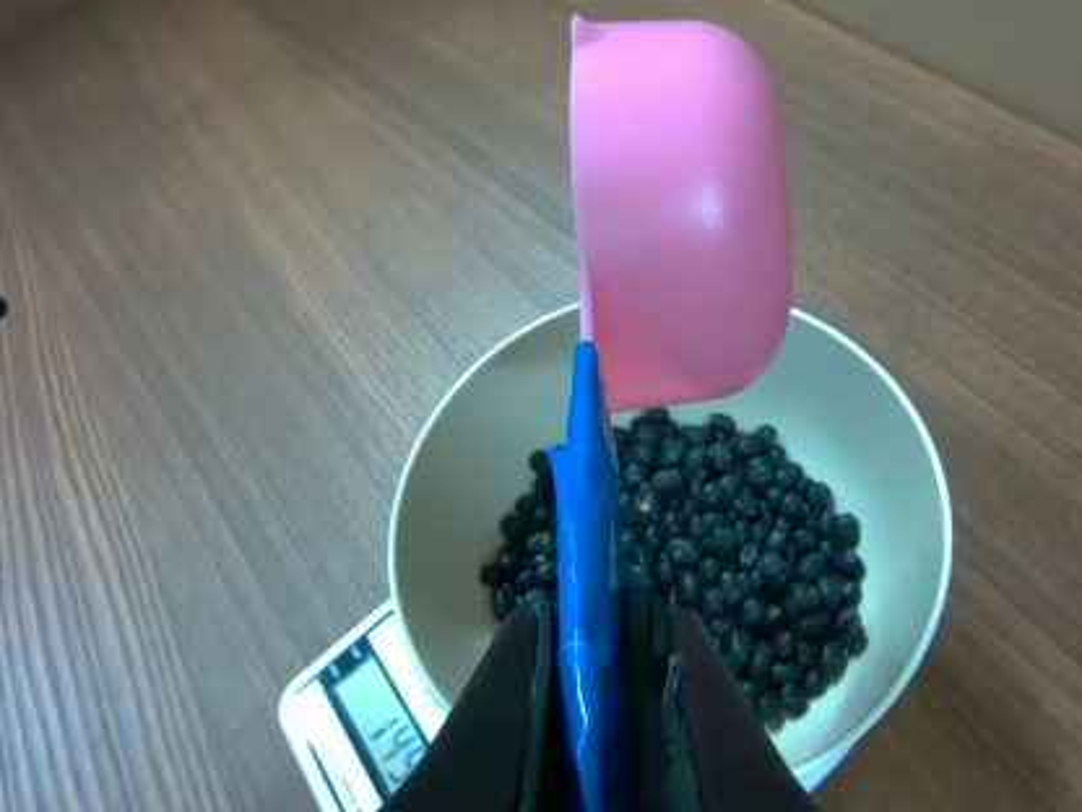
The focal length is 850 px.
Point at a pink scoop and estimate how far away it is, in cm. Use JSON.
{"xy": [674, 126], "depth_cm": 11.7}
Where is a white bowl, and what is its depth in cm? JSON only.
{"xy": [831, 399], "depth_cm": 29.1}
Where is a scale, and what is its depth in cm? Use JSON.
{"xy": [362, 717], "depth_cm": 31.5}
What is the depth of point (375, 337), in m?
0.449
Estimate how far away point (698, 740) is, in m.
0.065
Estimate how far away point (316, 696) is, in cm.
32.1
